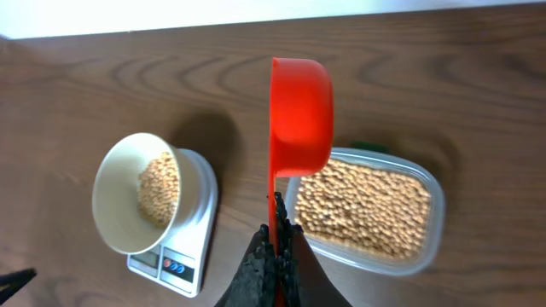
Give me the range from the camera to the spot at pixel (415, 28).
Around 14.7 in

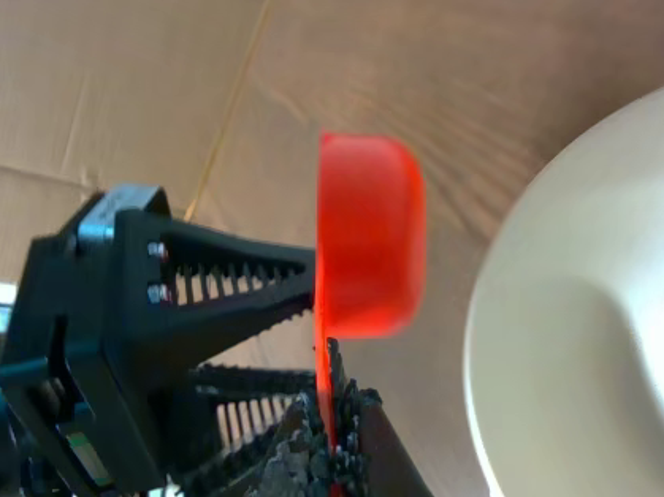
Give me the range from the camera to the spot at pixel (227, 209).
Around 29.7 in

